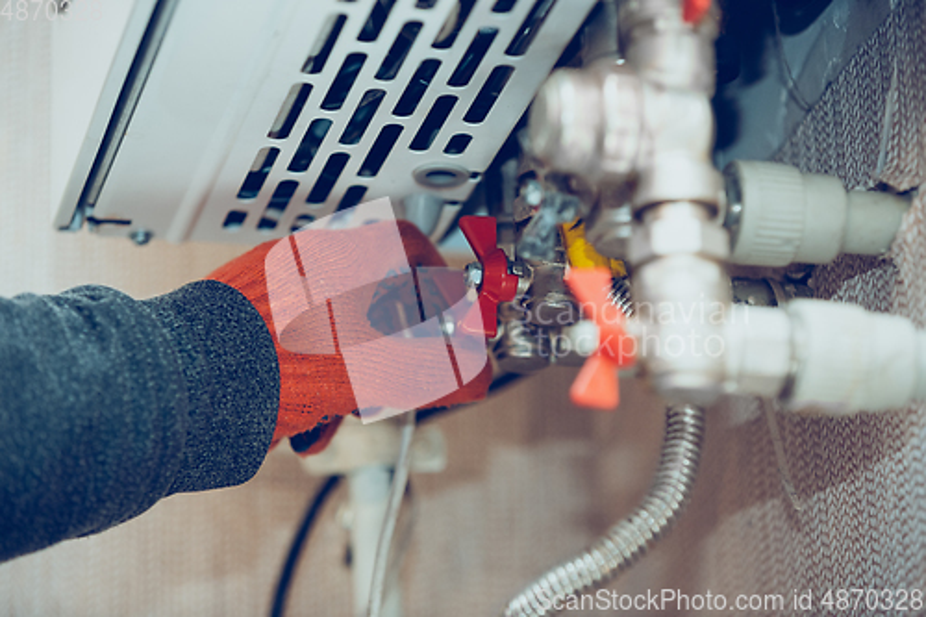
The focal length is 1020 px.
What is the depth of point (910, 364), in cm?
35.4
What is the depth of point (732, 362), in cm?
35.0
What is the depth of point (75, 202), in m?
0.487
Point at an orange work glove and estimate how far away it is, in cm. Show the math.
Position in the image: (352, 325)
Edges: (245, 254), (475, 399)
Size in the image = √((475 − 245)² + (399 − 254)²) = 272 px
Real size ≈ 12.2 cm
Depth = focal length × real size ÷ size in the image = 1020 × 12.2 ÷ 272 = 45.8 cm
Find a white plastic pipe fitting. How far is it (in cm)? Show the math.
Position in the image: (804, 215)
Edges: (728, 208), (899, 226)
Size in the image = √((899 − 728)² + (226 − 208)²) = 172 px
Real size ≈ 6.5 cm
Depth = focal length × real size ÷ size in the image = 1020 × 6.5 ÷ 172 = 38.5 cm
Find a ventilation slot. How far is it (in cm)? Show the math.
Position in the image: (325, 45)
Edges: (308, 73), (341, 15)
Size in the image = √((341 − 308)² + (73 − 15)²) = 67 px
Real size ≈ 2.7 cm
Depth = focal length × real size ÷ size in the image = 1020 × 2.7 ÷ 67 = 41.1 cm
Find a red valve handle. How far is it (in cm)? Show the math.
Position in the image: (608, 341)
Edges: (595, 269), (604, 408)
Size in the image = √((604 − 595)² + (408 − 269)²) = 139 px
Real size ≈ 5.1 cm
Depth = focal length × real size ÷ size in the image = 1020 × 5.1 ÷ 139 = 37.4 cm
